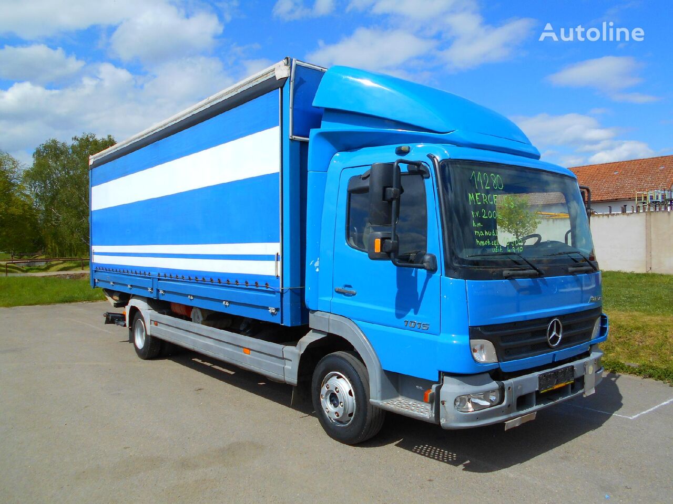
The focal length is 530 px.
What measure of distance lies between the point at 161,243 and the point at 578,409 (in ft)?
19.2

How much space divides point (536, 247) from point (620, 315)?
20.1 ft

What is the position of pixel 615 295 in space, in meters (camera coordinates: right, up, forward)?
(6.62, -1.04, 12.51)

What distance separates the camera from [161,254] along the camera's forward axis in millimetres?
7750

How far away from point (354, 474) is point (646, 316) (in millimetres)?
7237

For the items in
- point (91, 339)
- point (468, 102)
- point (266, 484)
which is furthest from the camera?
point (91, 339)

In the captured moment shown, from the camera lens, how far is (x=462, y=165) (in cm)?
407

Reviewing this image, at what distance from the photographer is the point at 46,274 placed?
3119cm

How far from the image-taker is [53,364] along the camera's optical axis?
27.8 feet

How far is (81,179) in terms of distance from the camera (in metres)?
52.1

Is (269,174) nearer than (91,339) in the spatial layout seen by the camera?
Yes

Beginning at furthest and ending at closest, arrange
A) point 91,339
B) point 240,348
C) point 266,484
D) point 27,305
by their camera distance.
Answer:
1. point 27,305
2. point 91,339
3. point 240,348
4. point 266,484

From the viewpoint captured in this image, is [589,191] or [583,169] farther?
[583,169]

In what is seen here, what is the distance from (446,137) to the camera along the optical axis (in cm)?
440

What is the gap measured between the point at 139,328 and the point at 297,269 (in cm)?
479

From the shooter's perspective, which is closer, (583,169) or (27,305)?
(27,305)

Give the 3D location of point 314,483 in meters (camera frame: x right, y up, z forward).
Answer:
(-0.17, -1.77, 4.03)

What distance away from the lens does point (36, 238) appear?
56.9m

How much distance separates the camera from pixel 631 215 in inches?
765

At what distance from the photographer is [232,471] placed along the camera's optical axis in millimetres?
4281

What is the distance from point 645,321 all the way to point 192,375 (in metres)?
7.31

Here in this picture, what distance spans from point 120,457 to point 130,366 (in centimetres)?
390

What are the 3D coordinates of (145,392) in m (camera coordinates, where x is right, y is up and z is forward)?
(-2.44, -1.80, 6.73)
